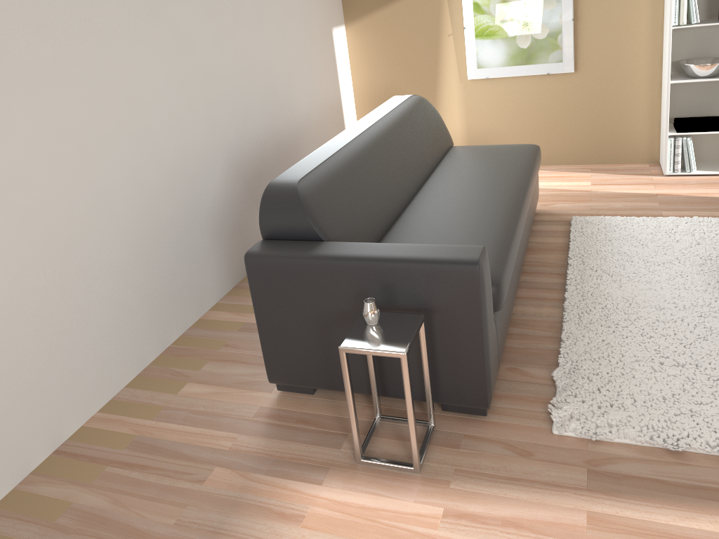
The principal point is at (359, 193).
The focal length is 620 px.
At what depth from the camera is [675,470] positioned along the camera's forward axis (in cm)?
194

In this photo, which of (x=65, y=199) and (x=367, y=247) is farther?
(x=65, y=199)

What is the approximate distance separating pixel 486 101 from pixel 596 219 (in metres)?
1.59

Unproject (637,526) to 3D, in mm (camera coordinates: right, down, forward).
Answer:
(797, 956, 1770)

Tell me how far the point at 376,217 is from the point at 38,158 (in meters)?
1.39

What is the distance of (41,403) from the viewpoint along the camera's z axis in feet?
7.71

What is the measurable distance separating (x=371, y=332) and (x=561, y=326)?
1151 millimetres

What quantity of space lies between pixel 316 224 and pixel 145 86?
116 cm

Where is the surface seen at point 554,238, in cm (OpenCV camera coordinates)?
(117, 27, 370)

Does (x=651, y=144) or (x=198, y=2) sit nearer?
(x=198, y=2)

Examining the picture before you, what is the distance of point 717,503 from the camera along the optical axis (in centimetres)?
181

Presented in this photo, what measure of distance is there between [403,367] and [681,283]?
1.75 m

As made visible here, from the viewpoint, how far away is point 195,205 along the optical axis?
3263mm

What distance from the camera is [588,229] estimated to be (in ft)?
12.1

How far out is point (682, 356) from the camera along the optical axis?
243 cm

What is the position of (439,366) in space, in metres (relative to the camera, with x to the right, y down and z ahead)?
(0.29, 0.63, 2.23)

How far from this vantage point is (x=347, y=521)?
1914 mm

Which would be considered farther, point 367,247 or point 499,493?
point 367,247

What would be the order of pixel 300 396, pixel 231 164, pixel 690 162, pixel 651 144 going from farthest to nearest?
pixel 651 144 → pixel 690 162 → pixel 231 164 → pixel 300 396

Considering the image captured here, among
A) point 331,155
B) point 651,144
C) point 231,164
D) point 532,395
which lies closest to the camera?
point 532,395

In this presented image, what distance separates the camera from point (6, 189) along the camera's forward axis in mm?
2217

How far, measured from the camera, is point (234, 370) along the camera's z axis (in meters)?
2.78

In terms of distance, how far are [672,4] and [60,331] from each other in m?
4.06
